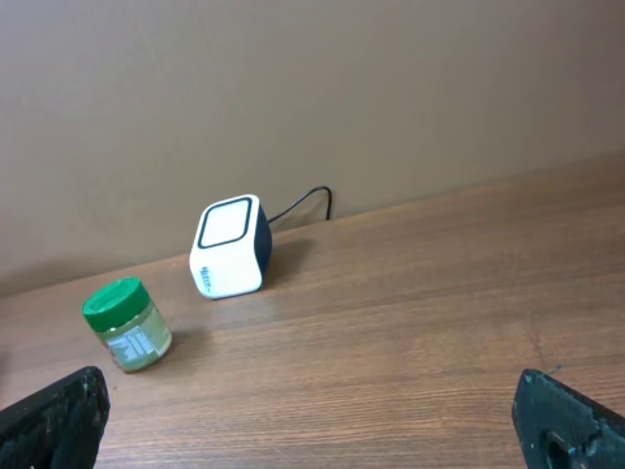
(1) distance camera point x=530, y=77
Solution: 20.6 in
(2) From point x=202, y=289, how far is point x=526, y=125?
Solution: 18.5 in
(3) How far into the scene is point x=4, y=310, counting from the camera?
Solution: 29.9 in
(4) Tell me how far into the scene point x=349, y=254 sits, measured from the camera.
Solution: 21.0 in
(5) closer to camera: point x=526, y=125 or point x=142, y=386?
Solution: Point x=142, y=386
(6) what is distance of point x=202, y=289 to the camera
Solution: 21.0 in
